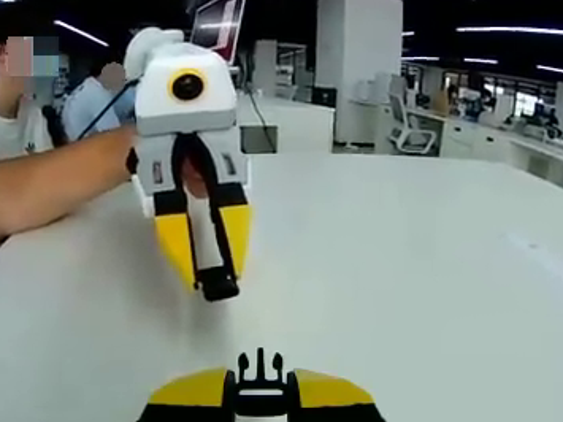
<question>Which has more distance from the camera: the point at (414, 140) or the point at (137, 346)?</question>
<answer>the point at (414, 140)</answer>
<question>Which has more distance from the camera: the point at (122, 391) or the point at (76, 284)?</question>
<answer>the point at (76, 284)</answer>
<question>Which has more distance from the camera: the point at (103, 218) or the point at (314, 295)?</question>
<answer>the point at (103, 218)</answer>
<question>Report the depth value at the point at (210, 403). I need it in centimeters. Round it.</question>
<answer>around 8 cm</answer>
